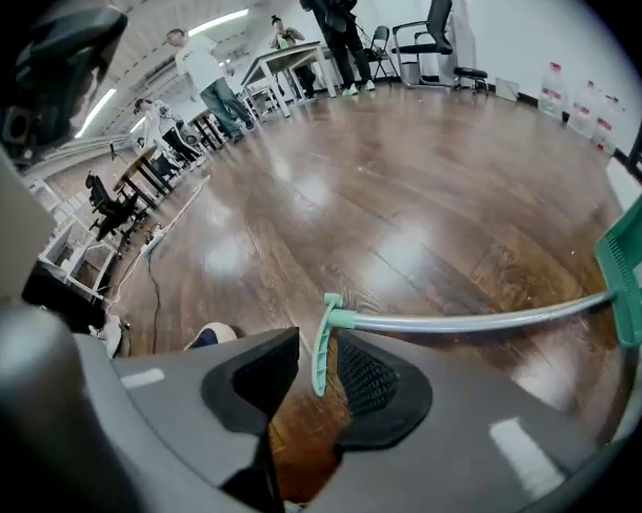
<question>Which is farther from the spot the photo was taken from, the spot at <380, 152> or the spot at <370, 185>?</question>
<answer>That would be the spot at <380, 152>.</answer>
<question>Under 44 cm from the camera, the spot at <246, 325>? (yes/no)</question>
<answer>Yes.</answer>
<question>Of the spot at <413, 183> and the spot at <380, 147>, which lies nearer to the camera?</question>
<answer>The spot at <413, 183> is closest.</answer>
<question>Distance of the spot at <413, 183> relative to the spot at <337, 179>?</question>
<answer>About 18.8 cm apart.</answer>
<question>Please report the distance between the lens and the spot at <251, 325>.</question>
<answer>The spot at <251, 325> sits about 26.4 cm away.</answer>
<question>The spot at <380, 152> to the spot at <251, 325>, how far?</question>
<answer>Just about 54.0 cm.</answer>
